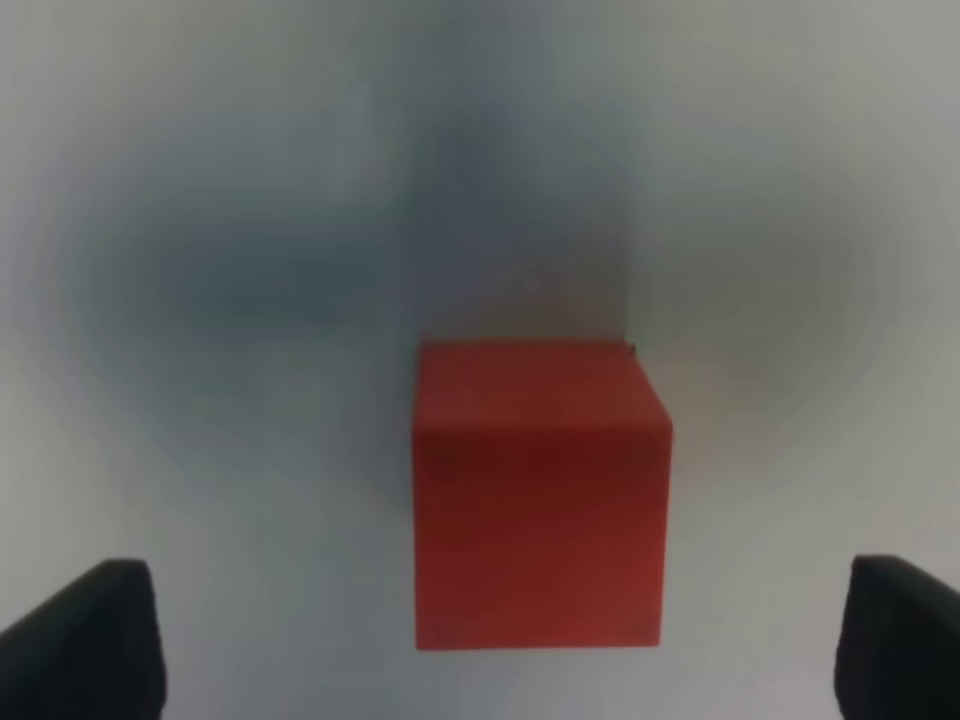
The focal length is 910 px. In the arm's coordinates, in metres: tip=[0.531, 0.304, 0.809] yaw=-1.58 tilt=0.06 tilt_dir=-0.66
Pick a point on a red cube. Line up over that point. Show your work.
Red cube: at (540, 497)
Where the gripper would land: (502, 495)
Offset right in the picture: about 0.007 m
Offset up in the picture: about -0.001 m
Picture right, in the arm's axes = (cos(yaw), sin(yaw)) = (cos(-1.58), sin(-1.58)) = (-0.009, -1.000)
Picture up, in the arm's axes = (-sin(yaw), cos(yaw)) = (1.000, -0.009)
Move = offset right * picture right + offset up * picture up = 0.007 * (-0.009, -1.000) + (-0.001) * (1.000, -0.009) = (-0.001, -0.007) m
New position = tip + move = (0.531, 0.304) + (-0.001, -0.007) = (0.530, 0.297) m
Length of the move = sqrt((-0.001)^2 + (-0.007)^2) = 0.007 m
Lined up before the move (within 0.02 m)? 0.007 < 0.02, so yes
